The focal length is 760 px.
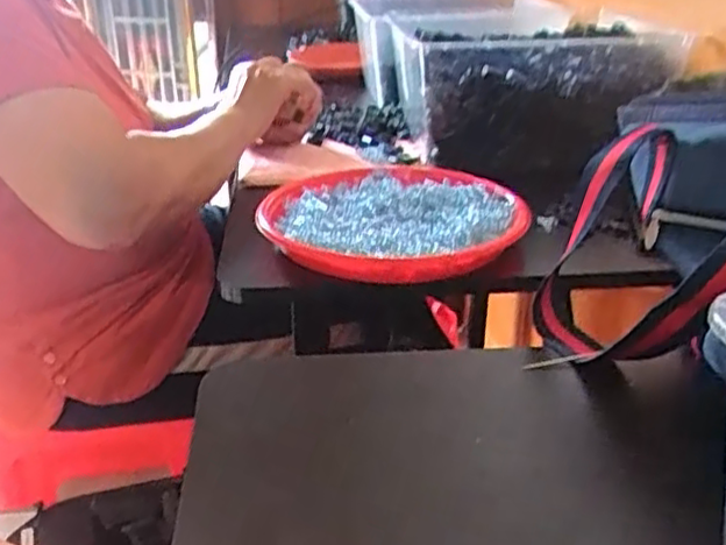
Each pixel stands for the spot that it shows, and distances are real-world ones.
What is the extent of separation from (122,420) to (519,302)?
0.565m

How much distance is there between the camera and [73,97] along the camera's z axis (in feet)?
2.322

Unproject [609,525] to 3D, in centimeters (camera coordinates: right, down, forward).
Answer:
(12.5, 12.9, 39.6)

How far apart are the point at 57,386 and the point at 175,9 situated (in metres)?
1.807

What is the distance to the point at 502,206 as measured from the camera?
730mm

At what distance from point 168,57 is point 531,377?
7.293 feet

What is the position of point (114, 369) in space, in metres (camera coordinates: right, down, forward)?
(-0.279, 0.109, 0.841)

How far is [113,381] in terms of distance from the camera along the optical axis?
2.759 feet

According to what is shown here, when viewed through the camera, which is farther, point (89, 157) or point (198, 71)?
point (198, 71)

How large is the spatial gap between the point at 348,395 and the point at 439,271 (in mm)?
188

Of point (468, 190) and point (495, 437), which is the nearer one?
point (495, 437)

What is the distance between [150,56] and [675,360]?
2.280 metres

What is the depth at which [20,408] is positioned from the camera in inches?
34.56

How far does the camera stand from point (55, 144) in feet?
2.326

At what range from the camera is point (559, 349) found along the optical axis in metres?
0.527

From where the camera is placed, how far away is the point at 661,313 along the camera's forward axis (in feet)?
1.498

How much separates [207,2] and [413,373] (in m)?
2.100

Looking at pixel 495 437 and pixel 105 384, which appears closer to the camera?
pixel 495 437

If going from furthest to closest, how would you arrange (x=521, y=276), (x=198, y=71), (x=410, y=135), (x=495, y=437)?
1. (x=198, y=71)
2. (x=410, y=135)
3. (x=521, y=276)
4. (x=495, y=437)

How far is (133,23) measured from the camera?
2.397 metres

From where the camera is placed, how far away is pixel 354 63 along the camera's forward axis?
1421 mm

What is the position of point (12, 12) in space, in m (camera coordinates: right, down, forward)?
(-0.333, -0.247, 0.706)

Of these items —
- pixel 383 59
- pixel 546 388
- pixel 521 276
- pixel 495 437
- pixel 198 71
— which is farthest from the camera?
pixel 198 71
